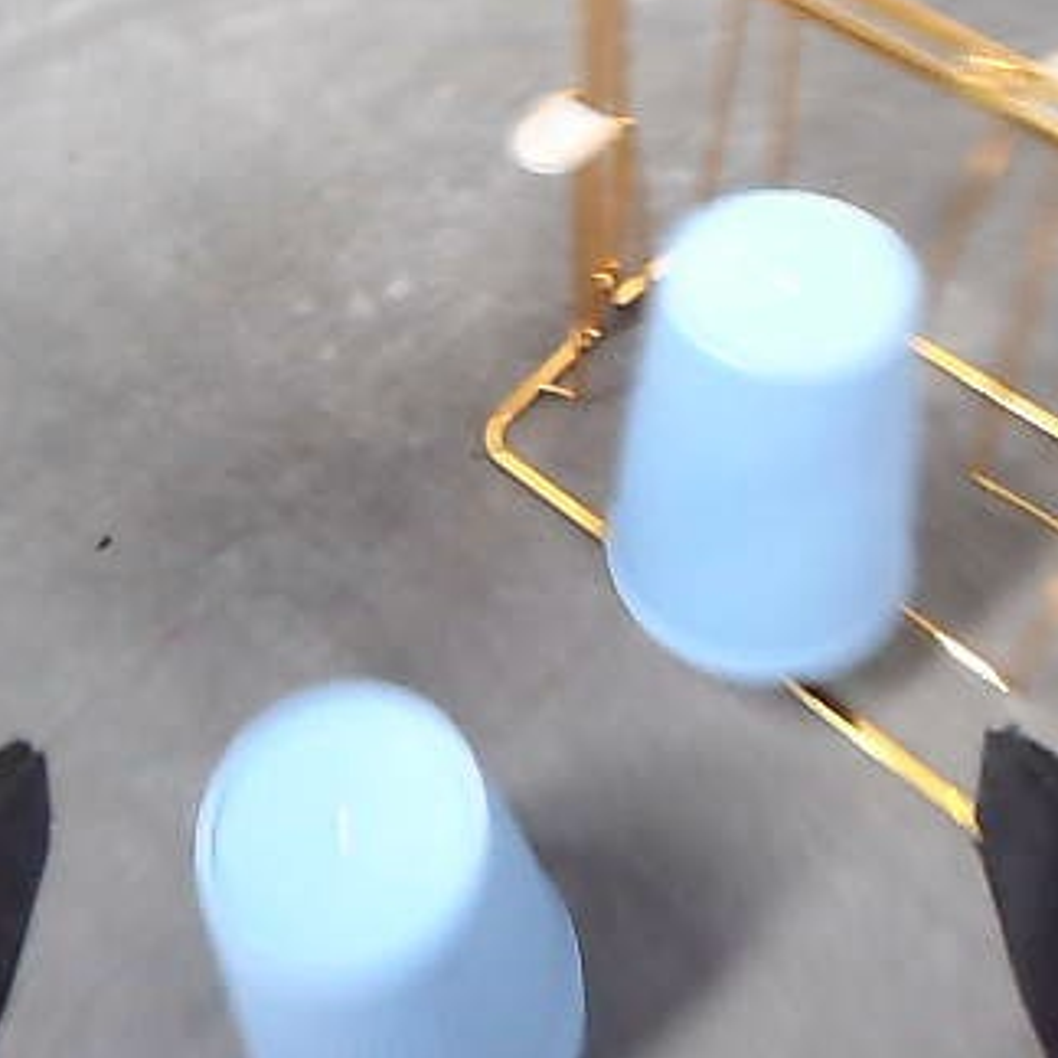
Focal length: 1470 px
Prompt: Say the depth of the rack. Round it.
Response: 13 in.

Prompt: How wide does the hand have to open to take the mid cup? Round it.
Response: 3 in.

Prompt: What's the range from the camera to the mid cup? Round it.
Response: 13 in.

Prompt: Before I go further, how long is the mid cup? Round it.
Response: 5 in.

